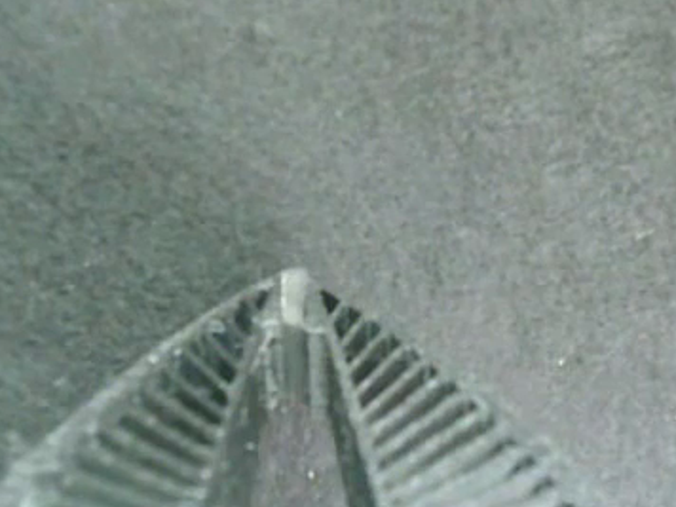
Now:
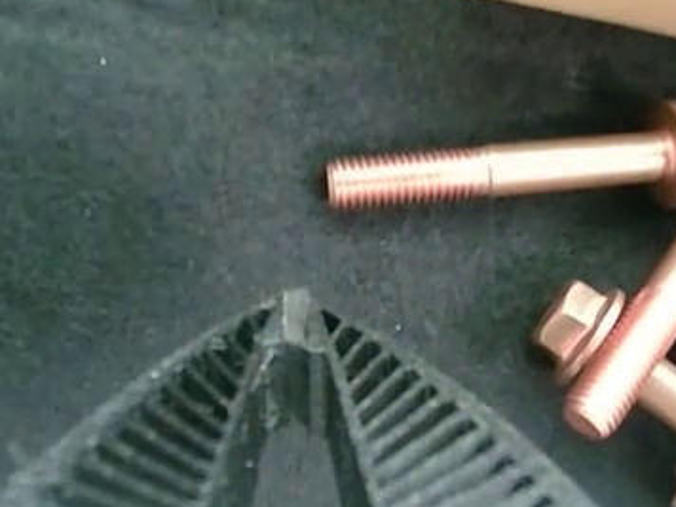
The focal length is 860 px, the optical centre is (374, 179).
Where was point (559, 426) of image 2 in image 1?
out of view
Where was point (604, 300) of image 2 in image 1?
out of view
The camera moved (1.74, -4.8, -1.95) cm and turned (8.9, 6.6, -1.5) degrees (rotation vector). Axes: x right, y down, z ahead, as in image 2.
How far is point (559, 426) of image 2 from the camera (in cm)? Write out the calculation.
Same point in image 1: out of view, so can't triangulate
Depth by eye ≈ 15.6 cm
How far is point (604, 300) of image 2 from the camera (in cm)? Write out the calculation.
Same point in image 1: out of view, so can't triangulate
Depth by eye ≈ 14.5 cm
